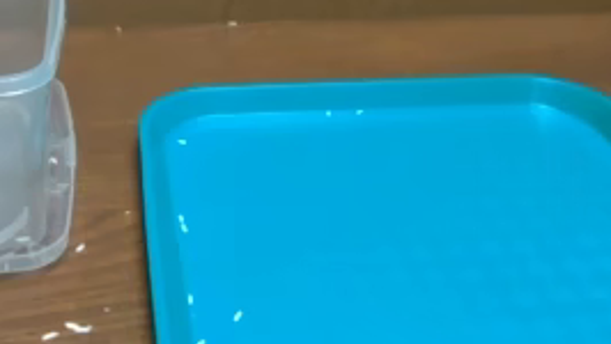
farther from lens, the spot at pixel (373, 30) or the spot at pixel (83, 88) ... spot at pixel (373, 30)
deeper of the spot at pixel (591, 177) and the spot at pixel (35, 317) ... spot at pixel (591, 177)
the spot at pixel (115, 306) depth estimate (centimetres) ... 33.4
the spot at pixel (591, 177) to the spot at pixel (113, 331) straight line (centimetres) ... 29.1
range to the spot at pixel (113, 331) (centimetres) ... 32.1
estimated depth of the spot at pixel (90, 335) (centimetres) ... 31.8
